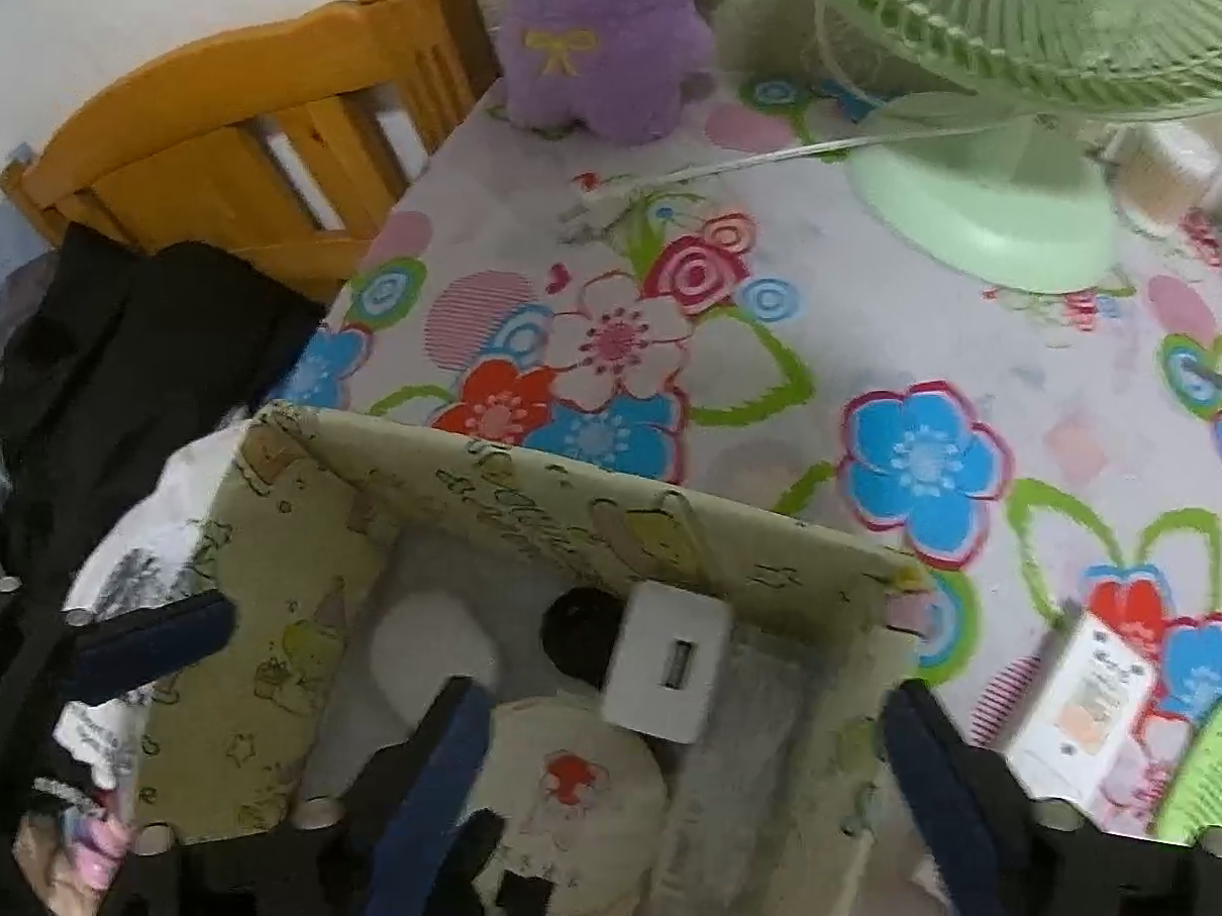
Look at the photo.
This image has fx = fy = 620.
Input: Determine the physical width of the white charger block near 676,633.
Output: 2.7 cm.
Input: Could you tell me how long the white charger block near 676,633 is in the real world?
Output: 3.9 cm.
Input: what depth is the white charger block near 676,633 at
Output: 16.0 cm.
